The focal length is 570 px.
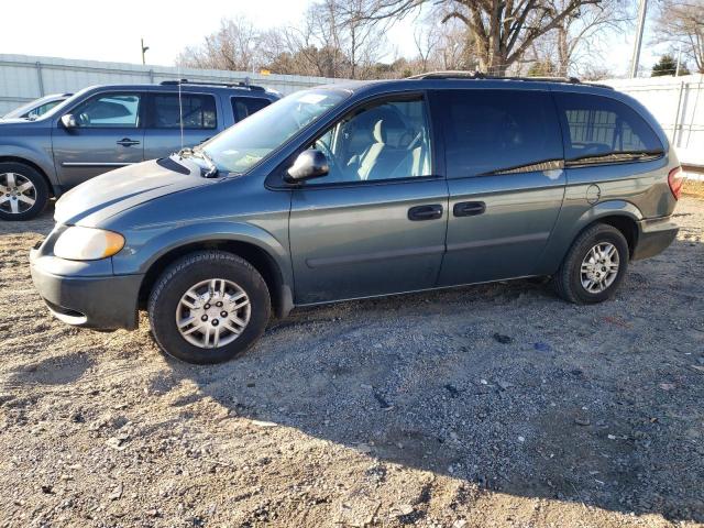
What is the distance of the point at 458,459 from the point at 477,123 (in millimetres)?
2502

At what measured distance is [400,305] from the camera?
485 cm

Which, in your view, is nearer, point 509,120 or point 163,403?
point 163,403

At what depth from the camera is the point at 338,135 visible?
393cm

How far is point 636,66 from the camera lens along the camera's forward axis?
20781 millimetres

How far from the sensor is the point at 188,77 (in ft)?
64.4

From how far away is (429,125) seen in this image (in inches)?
162

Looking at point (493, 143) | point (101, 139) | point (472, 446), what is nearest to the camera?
point (472, 446)

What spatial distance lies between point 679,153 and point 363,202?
1240 cm

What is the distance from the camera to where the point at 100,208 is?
351 centimetres

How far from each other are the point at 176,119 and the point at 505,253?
5710 mm

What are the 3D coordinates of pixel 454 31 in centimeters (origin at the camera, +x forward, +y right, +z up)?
(3306, 597, 1350)

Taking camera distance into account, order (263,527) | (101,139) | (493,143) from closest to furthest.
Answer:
(263,527) → (493,143) → (101,139)

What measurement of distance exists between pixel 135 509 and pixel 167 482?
0.20m

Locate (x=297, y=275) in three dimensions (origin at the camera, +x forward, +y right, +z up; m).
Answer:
(3.82, -0.37, -0.08)

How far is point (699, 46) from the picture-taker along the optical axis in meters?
46.5

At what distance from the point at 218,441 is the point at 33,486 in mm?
833

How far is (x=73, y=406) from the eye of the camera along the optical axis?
3184 mm

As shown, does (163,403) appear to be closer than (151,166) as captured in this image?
Yes

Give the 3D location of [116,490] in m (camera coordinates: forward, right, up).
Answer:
(2.54, -1.05, -1.01)

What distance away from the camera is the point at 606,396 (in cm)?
348

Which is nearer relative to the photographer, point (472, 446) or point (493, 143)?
point (472, 446)

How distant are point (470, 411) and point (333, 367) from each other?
937 millimetres
